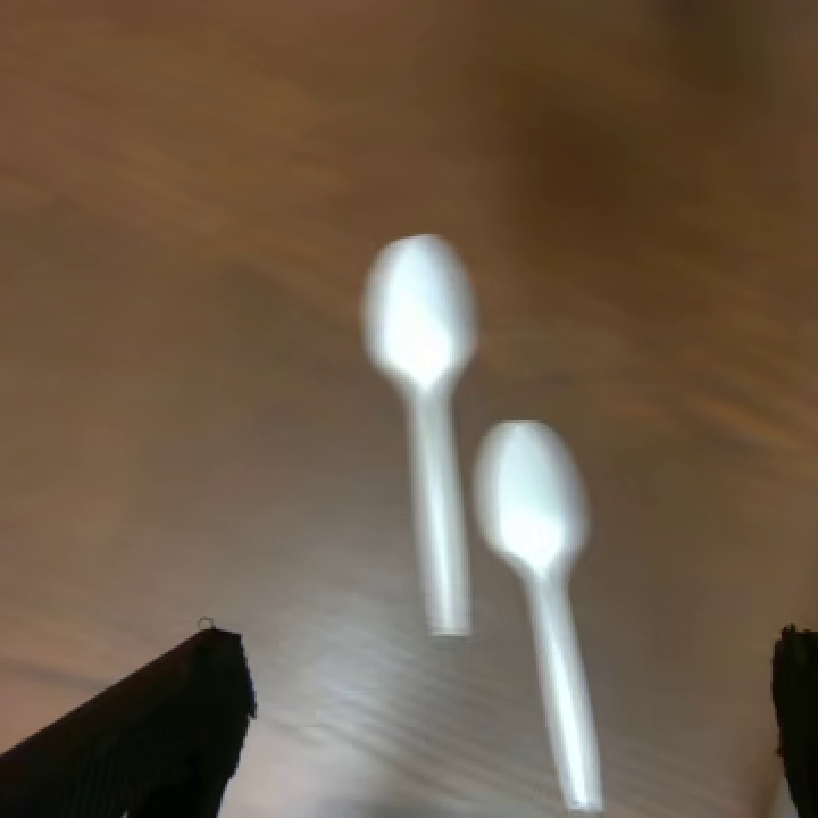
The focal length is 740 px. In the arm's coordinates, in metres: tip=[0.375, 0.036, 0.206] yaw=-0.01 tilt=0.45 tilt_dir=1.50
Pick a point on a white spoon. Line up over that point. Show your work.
White spoon: at (530, 491)
Where the gripper would land: (485, 486)
Error right in the picture ≈ 0.019 m
Error up in the picture ≈ -0.002 m
Picture right, in the arm's axes = (cos(yaw), sin(yaw)) = (cos(-0.01), sin(-0.01)) = (1.000, -0.010)
Picture up, in the arm's axes = (-sin(yaw), cos(yaw)) = (0.010, 1.000)
Move = error right × picture right + error up × picture up = 0.019 × (1.000, -0.010) + (-0.002) × (0.010, 1.000) = (0.019, -0.002) m
New position = tip + move = (0.375, 0.036) + (0.019, -0.002) = (0.394, 0.034) m
Length of the move = √(0.019² + (-0.002)²) = 0.019 m
Lined up before the move (within 0.02 m)? 0.019 < 0.02, so yes
